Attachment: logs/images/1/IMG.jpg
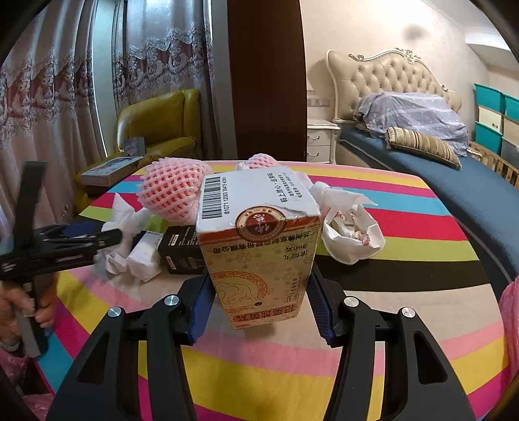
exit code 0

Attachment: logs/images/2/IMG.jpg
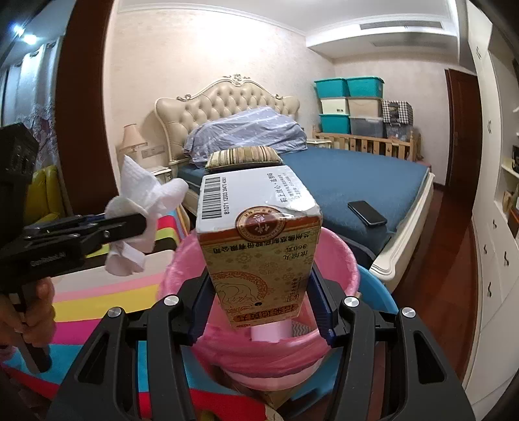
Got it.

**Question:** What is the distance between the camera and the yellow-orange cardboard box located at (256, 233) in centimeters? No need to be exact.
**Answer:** about 8 centimetres

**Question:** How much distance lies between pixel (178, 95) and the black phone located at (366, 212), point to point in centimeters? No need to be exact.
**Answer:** about 219 centimetres

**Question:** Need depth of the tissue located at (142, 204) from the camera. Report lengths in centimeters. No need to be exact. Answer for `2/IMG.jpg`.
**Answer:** about 15 centimetres

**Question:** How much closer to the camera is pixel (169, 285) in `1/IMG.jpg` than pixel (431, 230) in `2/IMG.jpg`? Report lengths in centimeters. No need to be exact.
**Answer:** 129 centimetres

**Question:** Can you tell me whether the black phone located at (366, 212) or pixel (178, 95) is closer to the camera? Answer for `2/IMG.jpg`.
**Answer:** the black phone located at (366, 212)

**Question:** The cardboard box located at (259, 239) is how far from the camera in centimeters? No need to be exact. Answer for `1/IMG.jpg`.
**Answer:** about 8 centimetres

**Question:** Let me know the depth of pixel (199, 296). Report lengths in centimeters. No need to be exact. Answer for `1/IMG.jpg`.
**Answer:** about 8 centimetres

